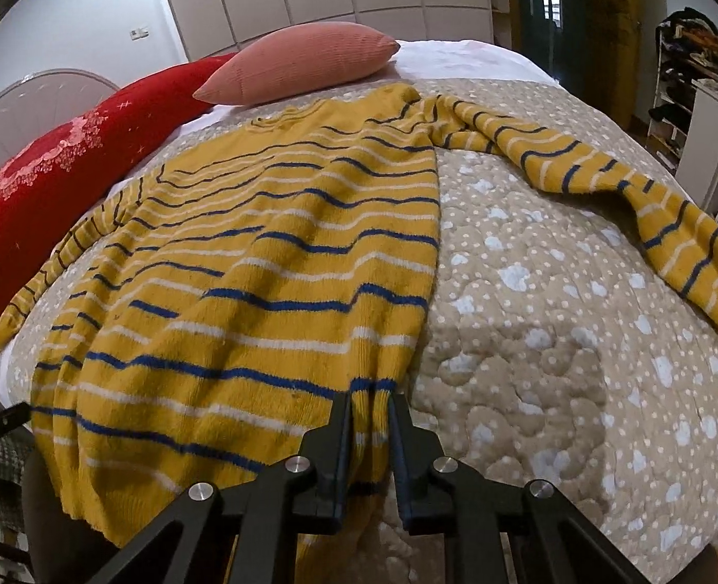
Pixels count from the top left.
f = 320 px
Estimate the true distance between point (272, 394) and point (525, 215). Round it.
Just about 18 cm.
How far into the scene is point (365, 284), counting from the camera? Round it.
Somewhere near 15 cm.
Can you see a quilt? Yes or no?
yes
